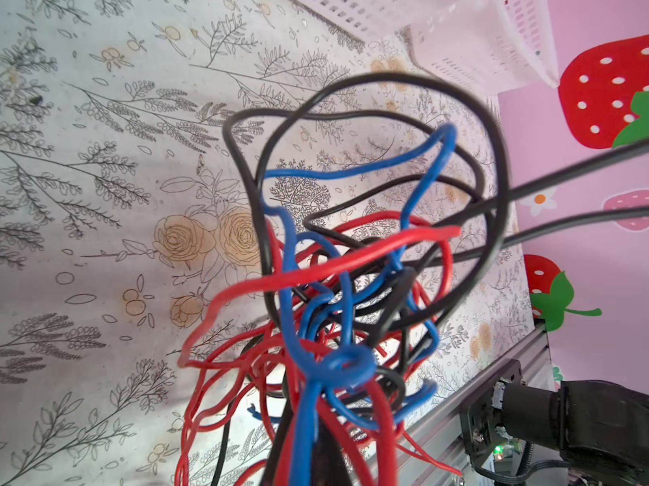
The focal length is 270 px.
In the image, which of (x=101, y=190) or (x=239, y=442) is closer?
(x=101, y=190)

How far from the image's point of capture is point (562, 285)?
0.581 metres

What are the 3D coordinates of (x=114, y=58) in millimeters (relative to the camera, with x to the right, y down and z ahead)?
(-116, -95, 146)

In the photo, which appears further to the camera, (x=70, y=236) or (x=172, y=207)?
(x=172, y=207)

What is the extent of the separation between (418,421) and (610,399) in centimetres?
20.9

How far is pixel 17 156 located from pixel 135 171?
45mm

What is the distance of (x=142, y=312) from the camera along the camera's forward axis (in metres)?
0.137

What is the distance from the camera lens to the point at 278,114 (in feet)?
0.693

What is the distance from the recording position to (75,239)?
0.123 m

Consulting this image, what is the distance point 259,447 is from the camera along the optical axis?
16.7 cm

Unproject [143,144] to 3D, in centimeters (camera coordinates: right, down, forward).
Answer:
(-10.3, -5.2, 14.9)

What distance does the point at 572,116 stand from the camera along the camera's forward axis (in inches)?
22.44

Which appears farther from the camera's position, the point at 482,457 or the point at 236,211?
the point at 482,457

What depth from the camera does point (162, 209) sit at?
151mm

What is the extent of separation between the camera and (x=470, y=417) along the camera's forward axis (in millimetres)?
328

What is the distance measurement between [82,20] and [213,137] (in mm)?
79

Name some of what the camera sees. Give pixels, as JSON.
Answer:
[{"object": "wires", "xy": [349, 295]}]

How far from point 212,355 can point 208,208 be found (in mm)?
84
